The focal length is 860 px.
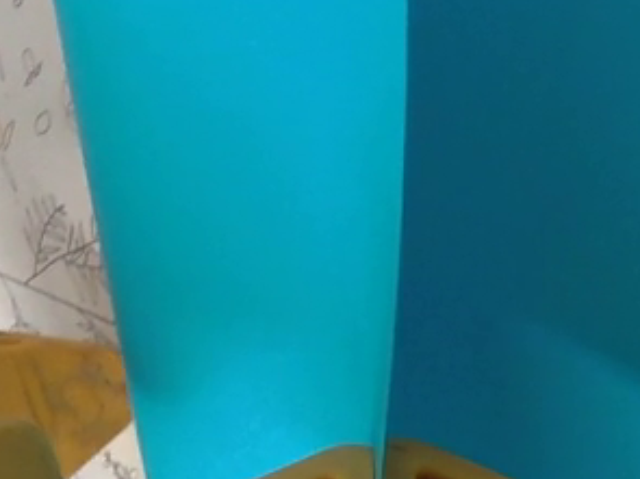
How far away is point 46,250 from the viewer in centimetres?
20.8

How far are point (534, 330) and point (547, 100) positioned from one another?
0.029 metres

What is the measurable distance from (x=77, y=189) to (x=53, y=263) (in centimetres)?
2.5

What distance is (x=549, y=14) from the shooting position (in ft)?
0.315

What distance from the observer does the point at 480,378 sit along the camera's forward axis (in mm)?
115

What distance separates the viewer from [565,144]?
0.099 m

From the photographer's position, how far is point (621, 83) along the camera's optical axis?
93mm

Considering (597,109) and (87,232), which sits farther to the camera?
(87,232)

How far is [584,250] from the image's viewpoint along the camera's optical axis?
0.101 meters

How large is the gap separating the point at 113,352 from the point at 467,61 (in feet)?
0.352

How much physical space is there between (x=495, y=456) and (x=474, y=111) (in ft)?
0.153

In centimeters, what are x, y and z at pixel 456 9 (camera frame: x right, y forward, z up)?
(1.7, 10.3, 2.8)

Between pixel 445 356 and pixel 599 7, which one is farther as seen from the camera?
pixel 445 356

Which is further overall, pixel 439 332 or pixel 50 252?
pixel 50 252

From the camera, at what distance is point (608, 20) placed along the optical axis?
0.303 ft

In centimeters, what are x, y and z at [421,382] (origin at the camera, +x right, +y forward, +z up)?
(1.4, 12.1, -2.0)

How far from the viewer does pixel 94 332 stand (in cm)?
20.2
